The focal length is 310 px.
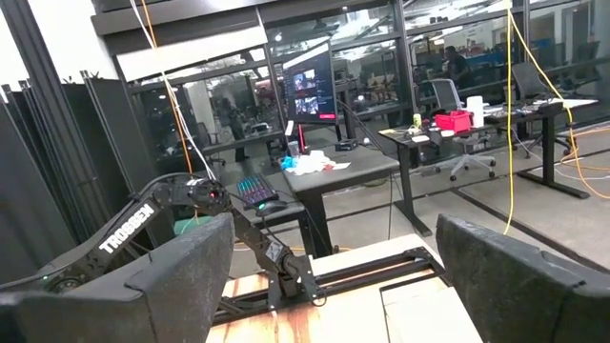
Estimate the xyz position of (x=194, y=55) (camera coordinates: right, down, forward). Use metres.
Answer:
(-1.249, -1.243, 3.277)

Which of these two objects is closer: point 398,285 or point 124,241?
point 124,241

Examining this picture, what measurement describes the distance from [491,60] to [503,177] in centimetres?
144.4

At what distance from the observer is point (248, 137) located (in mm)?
3521

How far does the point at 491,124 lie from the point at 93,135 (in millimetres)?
3170

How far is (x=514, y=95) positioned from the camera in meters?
3.564

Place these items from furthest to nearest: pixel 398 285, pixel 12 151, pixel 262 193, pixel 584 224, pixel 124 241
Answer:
pixel 584 224, pixel 12 151, pixel 262 193, pixel 398 285, pixel 124 241

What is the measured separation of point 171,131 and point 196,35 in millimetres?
1067

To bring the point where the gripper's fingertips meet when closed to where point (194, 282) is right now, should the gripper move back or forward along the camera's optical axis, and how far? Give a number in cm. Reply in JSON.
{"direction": "back", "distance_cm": 3.2}

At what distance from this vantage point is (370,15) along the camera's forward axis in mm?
3403

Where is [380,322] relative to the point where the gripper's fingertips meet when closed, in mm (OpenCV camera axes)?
(140, 311, 563)

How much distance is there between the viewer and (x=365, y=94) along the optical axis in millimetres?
3573

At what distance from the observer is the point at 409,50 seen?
3.552 meters

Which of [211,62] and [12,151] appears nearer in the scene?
[12,151]

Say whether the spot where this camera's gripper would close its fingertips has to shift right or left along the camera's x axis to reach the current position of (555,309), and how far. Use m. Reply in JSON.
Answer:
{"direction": "right", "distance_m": 0.039}

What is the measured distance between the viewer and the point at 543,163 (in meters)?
2.995

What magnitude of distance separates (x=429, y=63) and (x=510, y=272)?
4009 millimetres

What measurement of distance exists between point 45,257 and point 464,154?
13.299 ft

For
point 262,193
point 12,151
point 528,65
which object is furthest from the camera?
point 528,65

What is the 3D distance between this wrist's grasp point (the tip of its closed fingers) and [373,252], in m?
0.864

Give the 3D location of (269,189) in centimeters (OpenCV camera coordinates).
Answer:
(-19.6, 7.8, 142.5)

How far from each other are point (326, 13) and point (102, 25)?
232.1cm

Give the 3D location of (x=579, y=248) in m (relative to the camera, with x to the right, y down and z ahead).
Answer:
(1.805, 0.515, 2.065)

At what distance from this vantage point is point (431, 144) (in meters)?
2.325

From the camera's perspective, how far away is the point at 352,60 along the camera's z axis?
3484mm

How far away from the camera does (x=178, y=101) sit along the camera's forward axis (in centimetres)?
337.5

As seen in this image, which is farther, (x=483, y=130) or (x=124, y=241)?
(x=483, y=130)
